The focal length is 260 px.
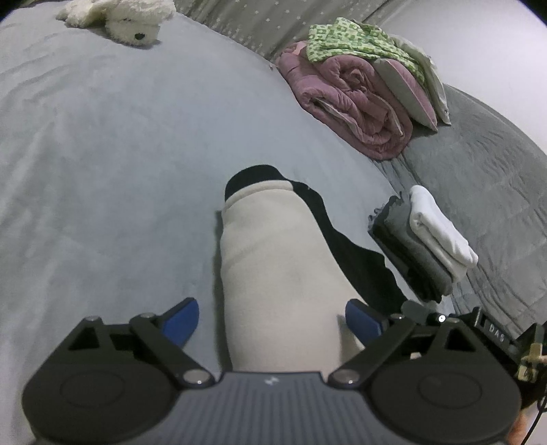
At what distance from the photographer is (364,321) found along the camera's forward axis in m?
0.116

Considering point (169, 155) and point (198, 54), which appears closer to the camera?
point (169, 155)

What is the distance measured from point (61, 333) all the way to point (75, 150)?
13.3cm

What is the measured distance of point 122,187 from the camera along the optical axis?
0.154 meters

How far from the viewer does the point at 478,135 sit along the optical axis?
0.720m

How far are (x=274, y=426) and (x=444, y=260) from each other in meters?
0.467

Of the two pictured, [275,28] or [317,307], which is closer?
[317,307]

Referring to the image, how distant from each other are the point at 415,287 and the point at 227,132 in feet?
1.356

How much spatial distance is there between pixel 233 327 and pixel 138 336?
2.43 inches

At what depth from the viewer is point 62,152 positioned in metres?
0.130

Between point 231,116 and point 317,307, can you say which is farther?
point 231,116

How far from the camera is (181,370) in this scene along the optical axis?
0.063 metres

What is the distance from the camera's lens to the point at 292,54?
1027mm

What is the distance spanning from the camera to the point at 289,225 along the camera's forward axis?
0.165m

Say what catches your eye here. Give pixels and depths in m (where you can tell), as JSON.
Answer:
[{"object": "white plush toy", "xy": [126, 17]}, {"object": "rolled pink quilt", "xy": [352, 102], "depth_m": 0.785}, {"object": "grey bed", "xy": [102, 170], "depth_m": 0.149}]

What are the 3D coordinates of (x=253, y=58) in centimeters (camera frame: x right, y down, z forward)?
(-7.9, -80.5, 91.4)

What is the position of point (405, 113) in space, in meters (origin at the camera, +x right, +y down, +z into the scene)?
(0.532, -0.510, 0.831)

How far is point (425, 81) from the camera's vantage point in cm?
72.7
